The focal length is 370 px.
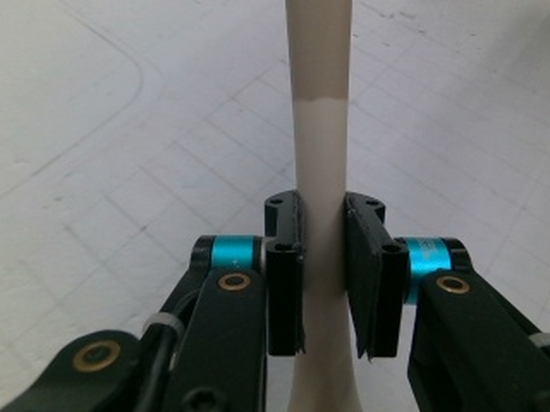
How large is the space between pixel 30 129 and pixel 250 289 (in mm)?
165

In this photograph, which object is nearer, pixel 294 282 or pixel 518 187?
pixel 294 282

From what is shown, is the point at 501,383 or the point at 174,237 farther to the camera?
the point at 174,237

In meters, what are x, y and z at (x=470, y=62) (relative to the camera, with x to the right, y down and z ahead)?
(0.115, -0.084, 0.215)

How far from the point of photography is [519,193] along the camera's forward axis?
17.1 cm

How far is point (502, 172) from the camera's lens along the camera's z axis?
0.579 ft

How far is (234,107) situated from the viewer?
0.19 metres

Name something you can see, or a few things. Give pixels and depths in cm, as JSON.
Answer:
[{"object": "spatula", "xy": [317, 129], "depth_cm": 8.5}]

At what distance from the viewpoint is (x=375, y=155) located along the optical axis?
0.18m

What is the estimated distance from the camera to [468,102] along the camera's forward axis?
0.20 meters

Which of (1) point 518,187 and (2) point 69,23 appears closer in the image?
(1) point 518,187

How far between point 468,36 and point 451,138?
0.286 feet

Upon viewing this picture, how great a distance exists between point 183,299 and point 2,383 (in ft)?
0.32

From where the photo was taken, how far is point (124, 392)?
52 millimetres

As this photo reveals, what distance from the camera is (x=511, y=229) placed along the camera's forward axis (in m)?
0.16

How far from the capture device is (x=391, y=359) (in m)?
0.13

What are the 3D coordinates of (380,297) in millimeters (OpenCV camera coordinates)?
(21, 18, 74)

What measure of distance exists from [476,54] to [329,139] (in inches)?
7.43
